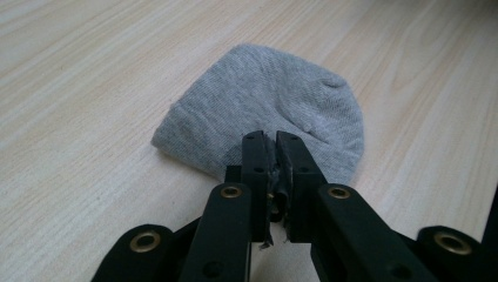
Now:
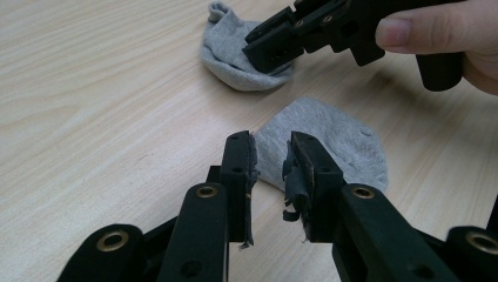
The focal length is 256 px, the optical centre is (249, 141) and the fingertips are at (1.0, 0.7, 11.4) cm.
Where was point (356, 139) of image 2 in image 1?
[317, 95]
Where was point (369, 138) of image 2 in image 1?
[336, 90]
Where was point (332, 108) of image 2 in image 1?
[284, 55]
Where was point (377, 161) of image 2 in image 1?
[350, 121]
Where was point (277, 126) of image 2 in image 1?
[204, 92]
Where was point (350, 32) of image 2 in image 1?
out of view
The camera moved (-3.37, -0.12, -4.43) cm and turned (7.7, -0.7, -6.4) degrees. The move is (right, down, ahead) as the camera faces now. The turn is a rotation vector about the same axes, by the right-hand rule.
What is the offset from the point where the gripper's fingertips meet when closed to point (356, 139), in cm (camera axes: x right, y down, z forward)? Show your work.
Same point in image 1: (317, 95)
Lens distortion: small
Without the rotation = (317, 95) rotated by (-7.7, 0.7, 6.4) degrees = (322, 138)
Parallax in x = 322 − 356 = -34 px
Pixels from centre = 322 − 249 = 73 px
Depth = (focal length × move right − pixels from centre × move ahead) ÷ parallax = (256 × (-3.37) − 73 × (-4.43)) ÷ (-34) = (-862.72 − (-323.39)) ÷ (-34) = -539.33 ÷ (-34) = 15.9 cm
Right of the camera = (x − centre x) × depth ÷ focal length = (356 − 249) × 15.9 ÷ 256 = 6.6 cm
Down from the camera = (y − centre y) × depth ÷ focal length = (139 − 141) × 15.9 ÷ 256 = -0.1 cm
Offset = (right, down, depth) − fingertips = (6.6, -0.1, 15.9) − (1.0, 0.7, 11.4) = (5.6, -0.8, 4.5) cm
Would the fingertips close on that exact spot? no
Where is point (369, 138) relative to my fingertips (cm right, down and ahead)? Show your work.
Same point in image 1: (336, 90)
Lens distortion: small
Without the rotation = (336, 90) rotated by (-7.7, 0.7, 6.4) degrees = (341, 135)
Parallax in x = 341 − 369 = -28 px
Pixels from centre = 341 − 249 = 92 px
Depth = (focal length × move right − pixels from centre × move ahead) ÷ parallax = (256 × (-3.37) − 92 × (-4.43)) ÷ (-28) = (-862.72 − (-407.56)) ÷ (-28) = -455.16 ÷ (-28) = 16.3 cm
Right of the camera = (x − centre x) × depth ÷ focal length = (369 − 249) × 16.3 ÷ 256 = 7.6 cm
Down from the camera = (y − centre y) × depth ÷ focal length = (138 − 141) × 16.3 ÷ 256 = -0.2 cm
Offset = (right, down, depth) − fingertips = (7.6, -0.2, 16.3) − (1.0, 0.7, 11.4) = (6.6, -0.9, 4.9) cm
Would the fingertips close on that exact spot? no
